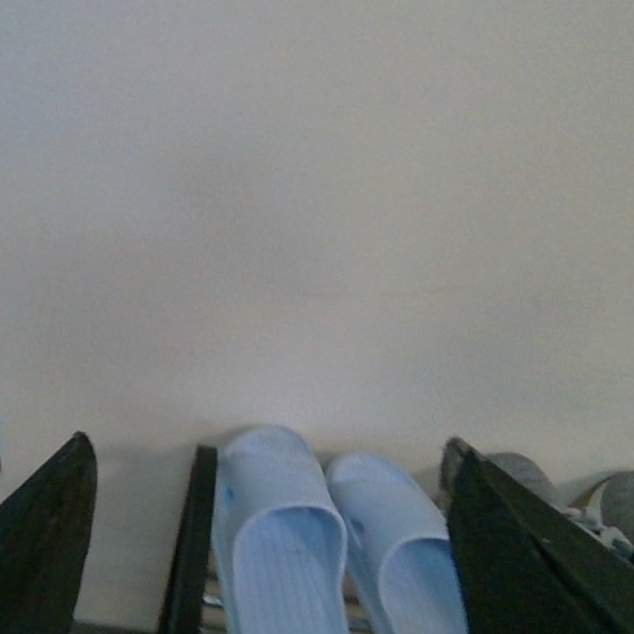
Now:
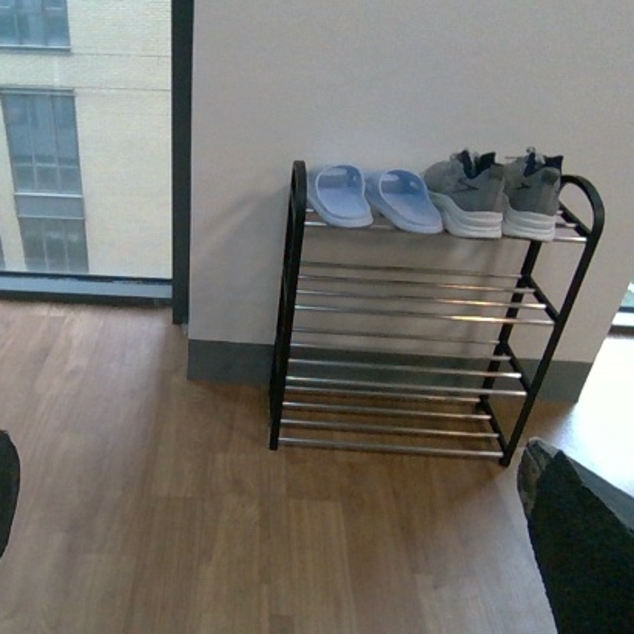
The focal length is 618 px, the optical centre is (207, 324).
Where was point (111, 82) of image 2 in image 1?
hidden
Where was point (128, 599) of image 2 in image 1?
hidden
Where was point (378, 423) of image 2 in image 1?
hidden
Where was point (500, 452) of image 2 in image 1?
hidden
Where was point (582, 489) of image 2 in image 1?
on the gripper
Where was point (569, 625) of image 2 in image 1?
on the gripper
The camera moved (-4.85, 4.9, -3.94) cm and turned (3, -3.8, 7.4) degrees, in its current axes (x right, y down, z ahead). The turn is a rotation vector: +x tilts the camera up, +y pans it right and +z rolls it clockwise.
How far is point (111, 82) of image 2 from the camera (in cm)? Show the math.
Same point in image 1: hidden, so can't triangulate
Depth ≈ 152.8 cm
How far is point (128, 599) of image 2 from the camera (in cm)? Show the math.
Same point in image 1: hidden, so can't triangulate
Depth ≈ 92.7 cm
